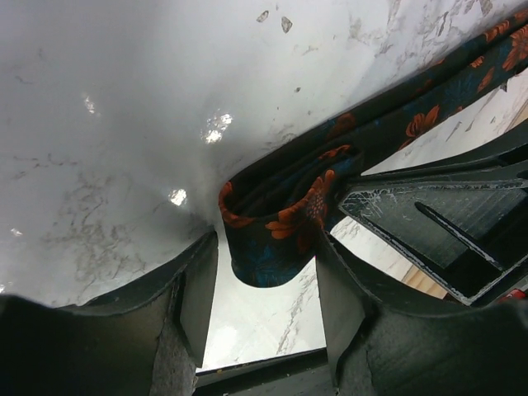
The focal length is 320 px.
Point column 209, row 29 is 0 millimetres above the table.
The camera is 102 millimetres above the table.
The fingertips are 17 millimetres off the table.
